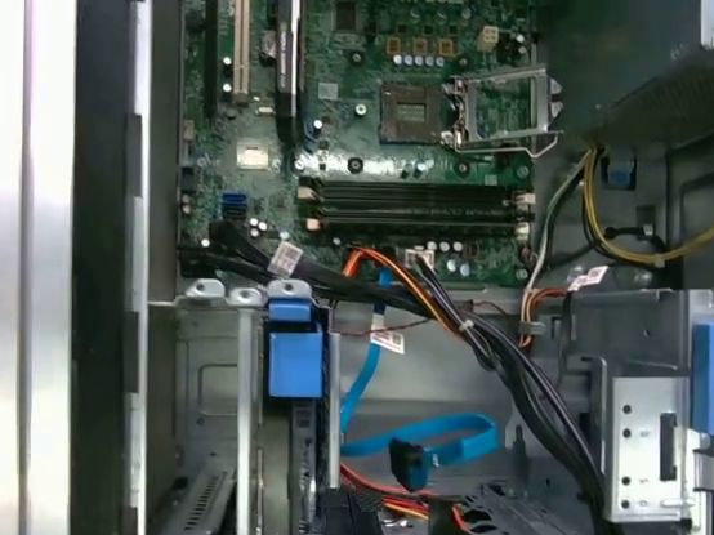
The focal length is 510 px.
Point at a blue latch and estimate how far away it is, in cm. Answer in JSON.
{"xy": [710, 335], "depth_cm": 20.5}
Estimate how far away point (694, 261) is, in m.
0.34
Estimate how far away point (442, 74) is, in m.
0.35
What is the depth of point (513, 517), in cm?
31.4
